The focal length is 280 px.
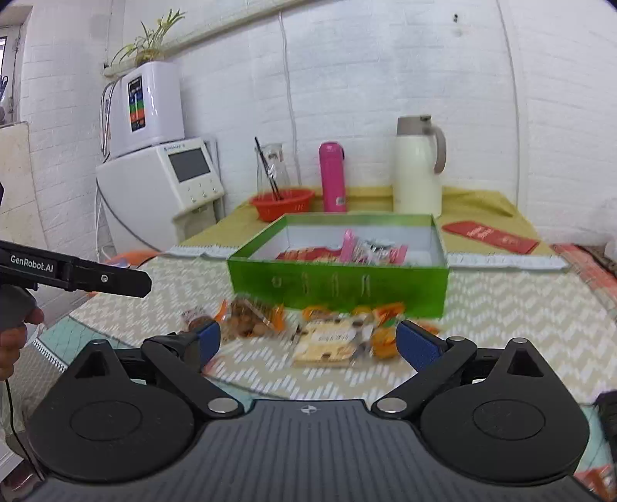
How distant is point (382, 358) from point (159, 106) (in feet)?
2.94

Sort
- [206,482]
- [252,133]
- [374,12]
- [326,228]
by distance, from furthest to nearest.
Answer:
[252,133], [374,12], [326,228], [206,482]

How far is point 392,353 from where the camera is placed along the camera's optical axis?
25.3 cm

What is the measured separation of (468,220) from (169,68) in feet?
3.29

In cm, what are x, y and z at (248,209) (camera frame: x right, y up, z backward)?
(-20.3, 13.8, -93.3)

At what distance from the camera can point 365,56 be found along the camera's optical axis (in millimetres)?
667

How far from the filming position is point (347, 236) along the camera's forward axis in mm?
364

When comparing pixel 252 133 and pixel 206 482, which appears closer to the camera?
pixel 206 482

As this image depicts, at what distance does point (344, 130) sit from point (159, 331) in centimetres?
69.9

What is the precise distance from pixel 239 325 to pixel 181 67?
1013mm

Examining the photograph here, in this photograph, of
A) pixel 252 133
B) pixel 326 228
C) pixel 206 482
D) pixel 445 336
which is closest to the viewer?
pixel 206 482

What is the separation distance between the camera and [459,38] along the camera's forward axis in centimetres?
55.3

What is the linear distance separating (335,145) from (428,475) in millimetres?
768

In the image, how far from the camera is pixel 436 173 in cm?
61.5

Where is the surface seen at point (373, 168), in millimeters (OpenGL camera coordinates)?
(184, 239, -793)

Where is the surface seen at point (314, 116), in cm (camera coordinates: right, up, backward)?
(1.5, 39.6, -78.6)

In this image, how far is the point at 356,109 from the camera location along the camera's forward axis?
740mm

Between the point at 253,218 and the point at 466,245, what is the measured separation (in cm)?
58.4

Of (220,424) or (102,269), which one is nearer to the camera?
(220,424)

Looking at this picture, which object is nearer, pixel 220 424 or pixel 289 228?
pixel 220 424

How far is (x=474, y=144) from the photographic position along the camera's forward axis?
666 millimetres

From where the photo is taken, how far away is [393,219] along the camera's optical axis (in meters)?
0.49

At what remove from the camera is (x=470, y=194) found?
2.297 ft
